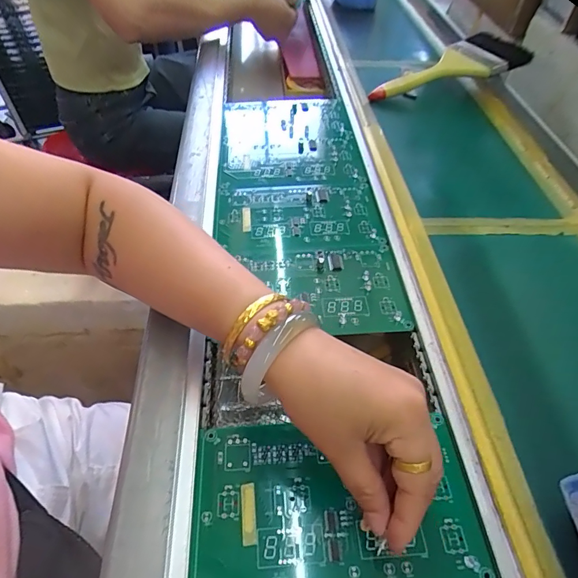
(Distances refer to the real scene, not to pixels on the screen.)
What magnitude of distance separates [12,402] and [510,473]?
45.7 cm

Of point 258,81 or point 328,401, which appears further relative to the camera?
point 258,81

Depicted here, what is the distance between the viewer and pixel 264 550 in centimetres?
24.4

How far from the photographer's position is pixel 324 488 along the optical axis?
0.27 m

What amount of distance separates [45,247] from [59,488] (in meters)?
0.21

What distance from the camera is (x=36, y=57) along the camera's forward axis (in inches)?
67.39

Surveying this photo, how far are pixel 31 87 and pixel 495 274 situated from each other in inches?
81.50

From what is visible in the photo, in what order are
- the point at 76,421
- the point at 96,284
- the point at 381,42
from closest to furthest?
1. the point at 76,421
2. the point at 96,284
3. the point at 381,42

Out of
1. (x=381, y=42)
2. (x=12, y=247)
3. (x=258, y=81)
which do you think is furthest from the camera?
(x=258, y=81)

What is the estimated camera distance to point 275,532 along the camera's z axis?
9.81 inches

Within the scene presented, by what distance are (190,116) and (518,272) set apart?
1.475 ft

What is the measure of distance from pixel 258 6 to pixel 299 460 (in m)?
0.82

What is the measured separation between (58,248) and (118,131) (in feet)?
2.58

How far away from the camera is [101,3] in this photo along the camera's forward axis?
680mm

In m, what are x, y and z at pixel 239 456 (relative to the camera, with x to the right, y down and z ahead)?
(-0.033, 0.111, 0.279)

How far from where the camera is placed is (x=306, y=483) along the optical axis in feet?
0.88

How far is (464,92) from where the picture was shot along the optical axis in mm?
586

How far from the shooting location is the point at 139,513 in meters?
0.25

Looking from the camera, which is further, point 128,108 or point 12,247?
point 128,108

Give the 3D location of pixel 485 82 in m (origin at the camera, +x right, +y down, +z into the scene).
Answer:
(0.265, -0.277, 0.564)

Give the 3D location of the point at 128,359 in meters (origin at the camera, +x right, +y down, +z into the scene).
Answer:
(-0.287, 0.126, 0.750)

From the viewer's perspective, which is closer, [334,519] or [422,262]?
[334,519]

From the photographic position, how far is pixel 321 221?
0.43m
